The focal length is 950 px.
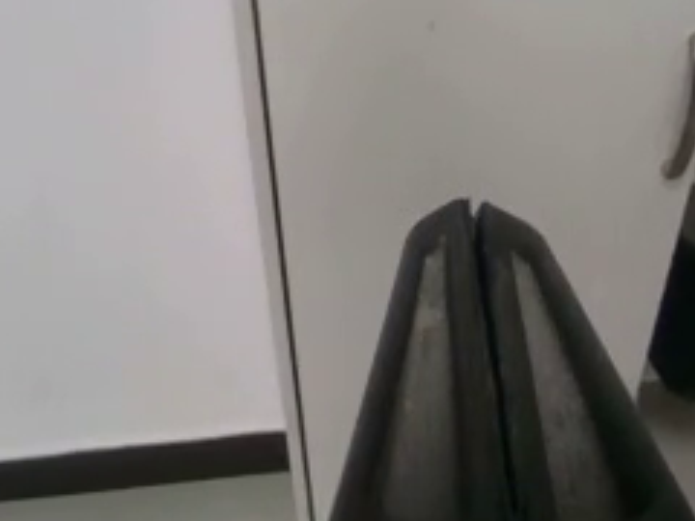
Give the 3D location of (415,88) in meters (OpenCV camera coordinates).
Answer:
(0.033, -0.083, 0.455)

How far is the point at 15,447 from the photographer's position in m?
1.001

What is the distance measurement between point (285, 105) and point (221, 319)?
49.5 centimetres

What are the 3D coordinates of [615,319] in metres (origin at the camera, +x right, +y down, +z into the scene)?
(0.168, 0.037, 0.586)

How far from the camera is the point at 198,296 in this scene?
893mm

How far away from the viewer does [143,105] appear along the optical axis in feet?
2.481

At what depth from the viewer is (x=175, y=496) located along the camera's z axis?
104.3 centimetres

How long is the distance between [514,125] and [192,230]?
0.424m

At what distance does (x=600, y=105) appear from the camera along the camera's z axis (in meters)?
0.480

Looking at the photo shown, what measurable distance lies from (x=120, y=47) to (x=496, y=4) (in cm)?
37.8

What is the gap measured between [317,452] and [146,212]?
29.9cm

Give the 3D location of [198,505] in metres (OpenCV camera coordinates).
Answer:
(-0.161, 0.266, 1.036)

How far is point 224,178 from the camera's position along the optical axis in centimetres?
80.7

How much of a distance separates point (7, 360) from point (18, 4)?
370mm

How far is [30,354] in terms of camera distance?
36.30 inches

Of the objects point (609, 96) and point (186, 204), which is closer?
point (609, 96)

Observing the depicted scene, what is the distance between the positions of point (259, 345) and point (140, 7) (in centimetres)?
36.2

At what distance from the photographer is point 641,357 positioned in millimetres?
614

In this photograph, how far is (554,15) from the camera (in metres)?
0.442
